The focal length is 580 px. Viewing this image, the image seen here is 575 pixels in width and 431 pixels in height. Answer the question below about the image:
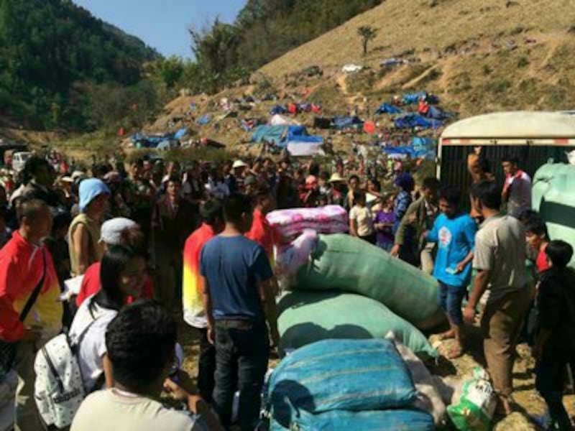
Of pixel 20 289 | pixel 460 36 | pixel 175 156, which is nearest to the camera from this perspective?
pixel 20 289

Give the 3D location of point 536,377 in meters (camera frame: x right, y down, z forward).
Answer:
(1.55, 1.01, 3.60)

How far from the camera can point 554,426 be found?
11.7 feet

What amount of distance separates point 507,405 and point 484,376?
0.29m

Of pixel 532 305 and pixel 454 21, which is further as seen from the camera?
pixel 454 21

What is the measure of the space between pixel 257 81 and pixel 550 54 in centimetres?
2474

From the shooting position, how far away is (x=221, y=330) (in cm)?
321

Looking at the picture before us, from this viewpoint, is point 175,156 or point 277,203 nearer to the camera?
point 277,203

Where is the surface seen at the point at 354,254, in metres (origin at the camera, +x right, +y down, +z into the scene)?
(0.53, 0.31, 4.59)

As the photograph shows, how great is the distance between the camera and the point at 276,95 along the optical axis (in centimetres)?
4462

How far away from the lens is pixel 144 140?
130 feet

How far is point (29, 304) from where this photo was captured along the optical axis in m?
2.97

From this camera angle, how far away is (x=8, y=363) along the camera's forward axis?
3.00m

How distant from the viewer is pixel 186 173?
7.68 metres

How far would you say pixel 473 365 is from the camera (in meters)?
4.55

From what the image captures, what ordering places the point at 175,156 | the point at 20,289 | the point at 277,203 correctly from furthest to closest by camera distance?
the point at 175,156 → the point at 277,203 → the point at 20,289

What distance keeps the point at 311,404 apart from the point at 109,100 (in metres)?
71.5

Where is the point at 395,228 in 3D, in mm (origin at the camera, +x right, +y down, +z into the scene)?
(1176, 145, 6281)

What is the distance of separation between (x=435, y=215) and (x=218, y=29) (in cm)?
6349

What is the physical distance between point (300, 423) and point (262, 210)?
1.87 m

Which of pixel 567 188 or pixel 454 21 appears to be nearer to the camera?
pixel 567 188

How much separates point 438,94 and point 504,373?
36.4 m

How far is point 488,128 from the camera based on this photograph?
284 inches
